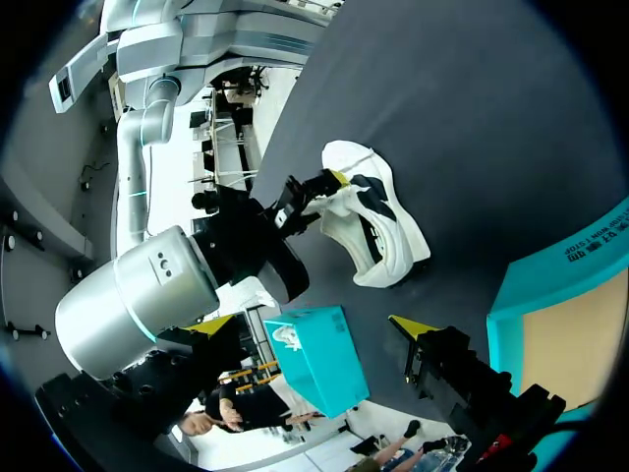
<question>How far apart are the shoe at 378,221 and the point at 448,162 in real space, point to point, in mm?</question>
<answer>137</answer>
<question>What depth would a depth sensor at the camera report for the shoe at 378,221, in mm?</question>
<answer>276</answer>
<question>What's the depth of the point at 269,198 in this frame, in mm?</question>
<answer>854</answer>
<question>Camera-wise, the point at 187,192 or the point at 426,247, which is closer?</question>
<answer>point at 426,247</answer>
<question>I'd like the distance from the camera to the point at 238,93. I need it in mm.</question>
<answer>2644</answer>
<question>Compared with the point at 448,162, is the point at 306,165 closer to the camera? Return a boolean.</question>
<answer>False</answer>
